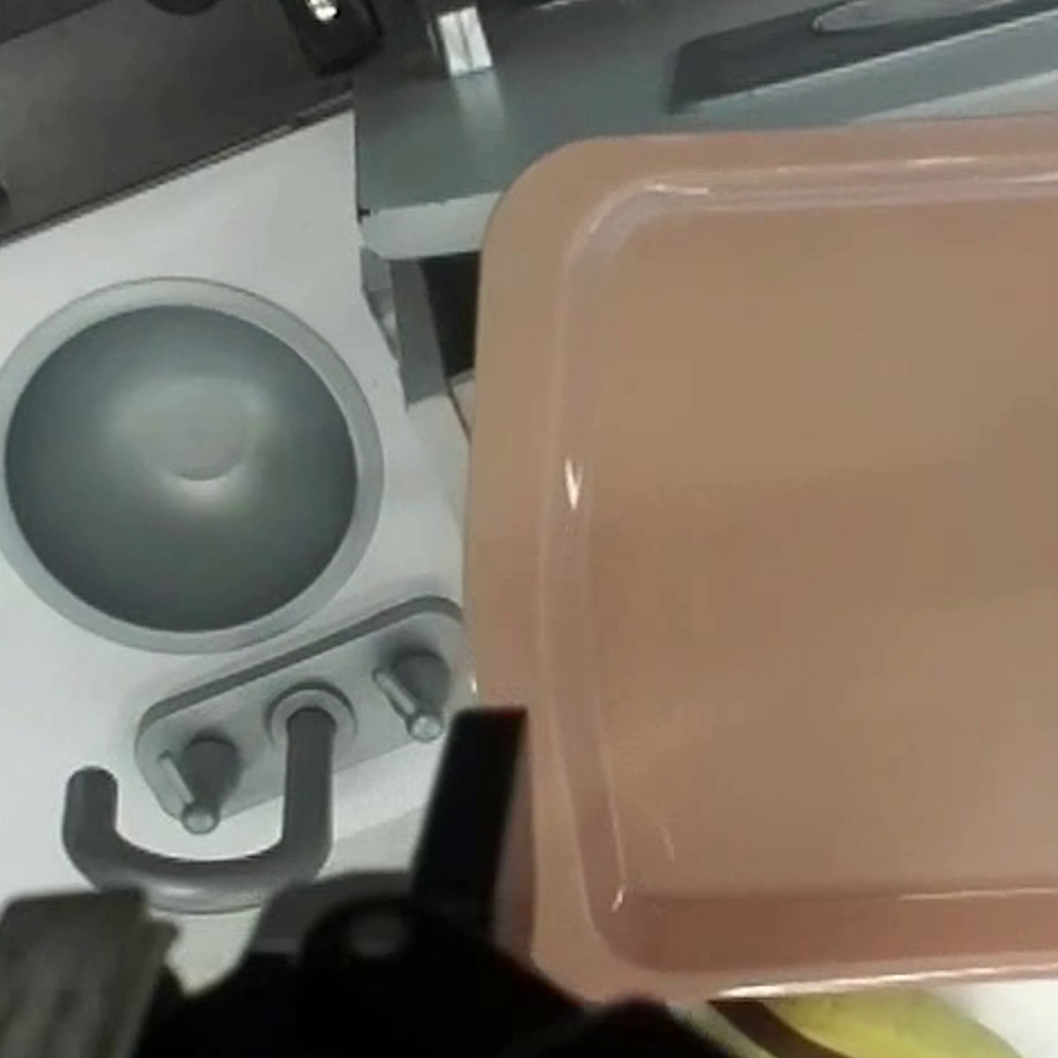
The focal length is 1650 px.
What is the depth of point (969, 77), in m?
0.262
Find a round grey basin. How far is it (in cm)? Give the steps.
Position in the image: (178, 416)
Edge pixels: (178, 281), (178, 650)
Size in pixels = 650 − 281 = 369 px
Real size ≈ 15.7 cm
Depth = focal length × real size / size in pixels = 1650 × 15.7 / 369 = 70.2 cm
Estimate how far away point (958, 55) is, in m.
0.278
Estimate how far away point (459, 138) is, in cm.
33.8
